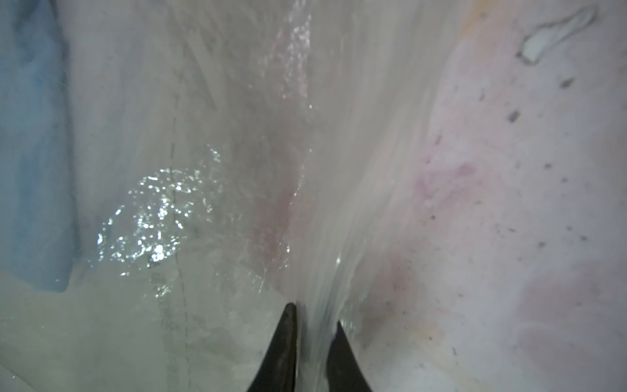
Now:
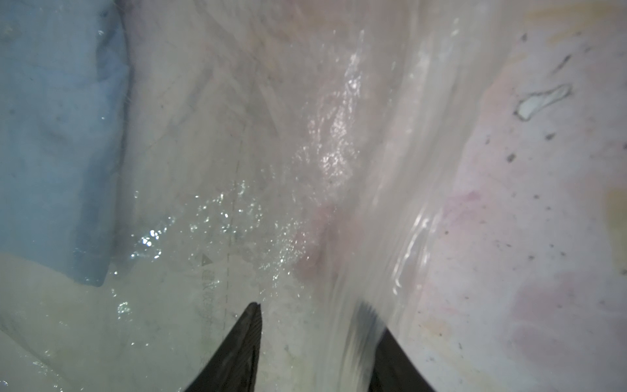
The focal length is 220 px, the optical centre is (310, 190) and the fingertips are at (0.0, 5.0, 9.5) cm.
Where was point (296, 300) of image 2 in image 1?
[260, 300]
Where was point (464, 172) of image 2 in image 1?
[452, 140]
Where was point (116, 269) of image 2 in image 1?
[76, 272]
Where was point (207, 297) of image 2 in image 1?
[163, 301]
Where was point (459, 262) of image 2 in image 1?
[450, 253]
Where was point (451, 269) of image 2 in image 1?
[441, 261]
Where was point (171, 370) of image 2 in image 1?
[141, 380]
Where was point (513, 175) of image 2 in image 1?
[517, 139]
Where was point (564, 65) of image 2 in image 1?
out of view
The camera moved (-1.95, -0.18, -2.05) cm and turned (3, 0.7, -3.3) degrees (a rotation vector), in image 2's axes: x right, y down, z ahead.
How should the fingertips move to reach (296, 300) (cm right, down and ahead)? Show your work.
In image 1: (260, 300)
Lens distortion: small
Corrected for the turn = (260, 300) rotated by (-3, -0.7, 3.3) degrees = (249, 312)
Disparity in x = 249 - 296 = -47 px
Pixels from centre = 249 - 310 = -61 px
Depth = (focal length * move right - pixels from centre * move ahead) / disparity = (220 * (-1.95) - (-61) * (-2.05)) / (-47) = (-429 - 125.05) / (-47) = -554.05 / (-47) = 11.8 cm
Right of the camera ~ -0.7 cm
Down from the camera ~ 5.5 cm
Offset = (right, down, depth) - fingertips = (-0.7, 5.5, 11.8) - (0.0, 5.0, 9.5) = (-0.7, 0.5, 2.3) cm
Between the fingers? no
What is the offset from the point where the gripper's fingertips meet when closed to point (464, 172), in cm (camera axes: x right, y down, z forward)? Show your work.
In image 1: (452, 140)
Lens distortion: small
Corrected for the turn = (452, 140) rotated by (-3, -0.7, 3.3) degrees = (449, 160)
Disparity in x = 449 - 464 = -15 px
Pixels from centre = 449 - 310 = 139 px
Depth = (focal length * move right - pixels from centre * move ahead) / disparity = (220 * (-1.95) - 139 * (-2.05)) / (-15) = (-429 - (-284.95)) / (-15) = -144.05 / (-15) = 9.6 cm
Right of the camera = (x - centre x) * depth / focal length = (464 - 310) * 9.6 / 220 = 6.7 cm
Down from the camera = (y - centre y) * depth / focal length = (172 - 190) * 9.6 / 220 = -0.8 cm
Offset = (right, down, depth) - fingertips = (6.7, -0.8, 9.6) - (0.0, 5.0, 9.5) = (6.7, -5.8, 0.1) cm
Between the fingers? no
